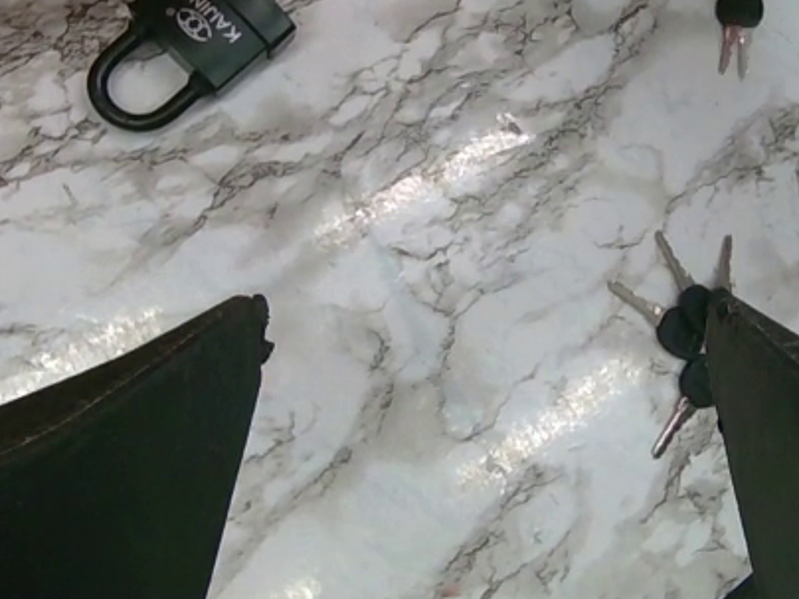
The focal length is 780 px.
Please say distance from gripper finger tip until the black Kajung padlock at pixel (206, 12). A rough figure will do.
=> The fingertips are 10in from the black Kajung padlock at pixel (206, 12).
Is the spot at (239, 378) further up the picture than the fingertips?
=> No.
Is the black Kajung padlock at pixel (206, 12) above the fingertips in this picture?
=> Yes.
